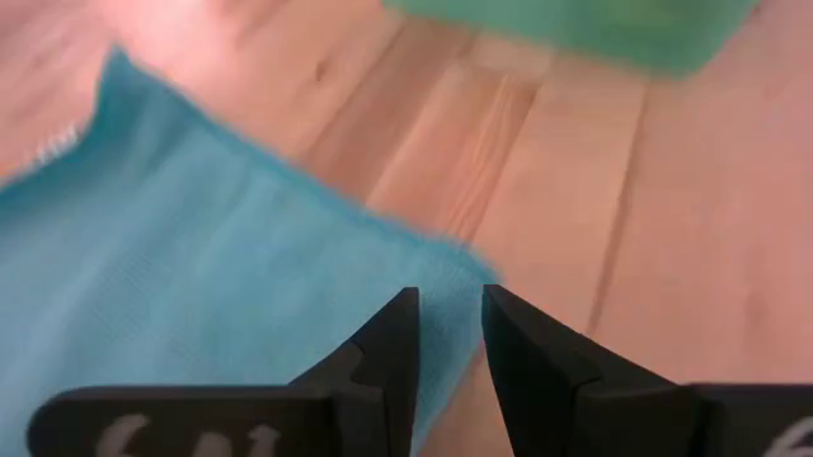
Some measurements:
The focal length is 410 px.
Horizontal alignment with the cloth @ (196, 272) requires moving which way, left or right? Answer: For the cloth @ (196, 272), it's left.
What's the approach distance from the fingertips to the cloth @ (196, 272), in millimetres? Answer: Approx. 36mm.
